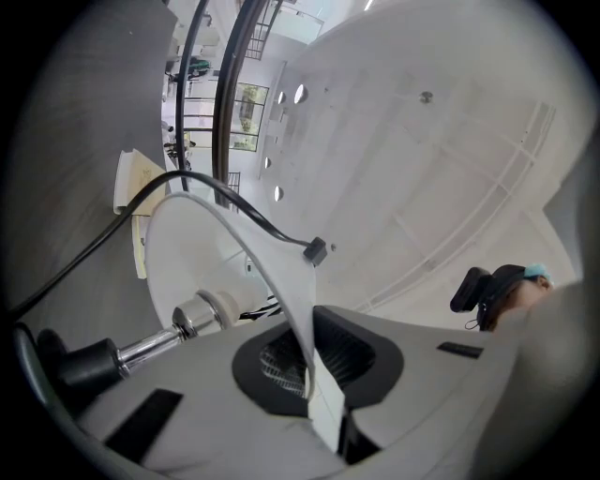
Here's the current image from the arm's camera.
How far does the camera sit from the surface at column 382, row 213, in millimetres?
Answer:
2581mm
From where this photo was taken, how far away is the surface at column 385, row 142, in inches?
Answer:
88.7in
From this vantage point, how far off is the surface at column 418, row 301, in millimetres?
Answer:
1924mm
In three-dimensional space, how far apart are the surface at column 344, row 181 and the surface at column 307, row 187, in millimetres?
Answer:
1646mm
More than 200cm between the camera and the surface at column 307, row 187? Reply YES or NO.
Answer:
YES
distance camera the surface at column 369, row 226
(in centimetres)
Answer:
287.7cm
